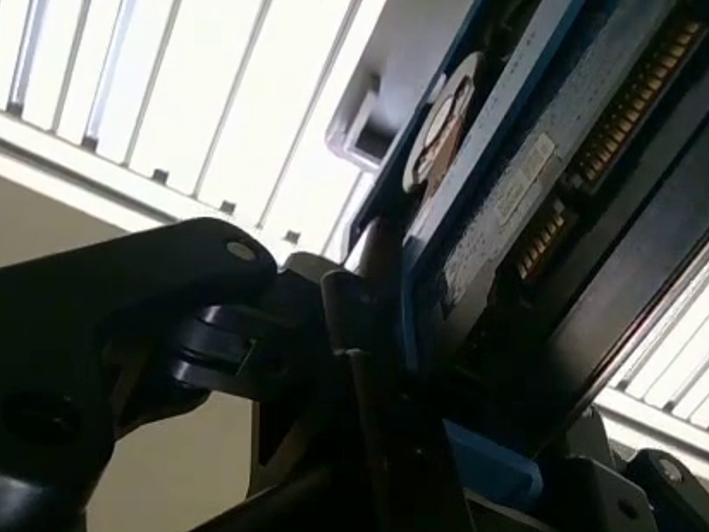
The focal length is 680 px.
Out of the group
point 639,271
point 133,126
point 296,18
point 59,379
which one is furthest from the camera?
point 133,126

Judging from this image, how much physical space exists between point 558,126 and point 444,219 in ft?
0.099

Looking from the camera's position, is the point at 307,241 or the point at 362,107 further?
the point at 307,241

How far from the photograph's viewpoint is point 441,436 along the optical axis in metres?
0.086

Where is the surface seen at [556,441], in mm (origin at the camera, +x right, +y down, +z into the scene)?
(33, 28, 105)

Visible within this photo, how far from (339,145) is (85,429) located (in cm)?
32.1

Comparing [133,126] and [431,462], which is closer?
[431,462]

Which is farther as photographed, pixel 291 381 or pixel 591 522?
pixel 291 381

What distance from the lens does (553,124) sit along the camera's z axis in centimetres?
10.8

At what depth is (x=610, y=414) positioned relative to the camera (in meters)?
0.450

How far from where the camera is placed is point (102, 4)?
36.3 centimetres

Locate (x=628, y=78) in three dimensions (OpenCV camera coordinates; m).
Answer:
(0.038, -0.026, 0.094)

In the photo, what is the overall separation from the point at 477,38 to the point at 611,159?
0.082 meters

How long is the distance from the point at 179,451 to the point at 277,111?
1108mm

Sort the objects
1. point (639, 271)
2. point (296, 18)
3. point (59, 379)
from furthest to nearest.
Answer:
point (296, 18), point (639, 271), point (59, 379)

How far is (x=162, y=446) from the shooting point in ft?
4.404

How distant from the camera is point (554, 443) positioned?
0.345 ft

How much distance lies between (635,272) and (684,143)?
1.8 cm

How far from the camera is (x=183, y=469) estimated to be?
136.5cm

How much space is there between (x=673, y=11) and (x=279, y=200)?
32.2cm

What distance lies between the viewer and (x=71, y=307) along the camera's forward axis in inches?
3.20

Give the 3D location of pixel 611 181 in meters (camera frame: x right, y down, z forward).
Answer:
(0.037, -0.012, 0.095)

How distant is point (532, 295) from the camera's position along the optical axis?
10.2 centimetres
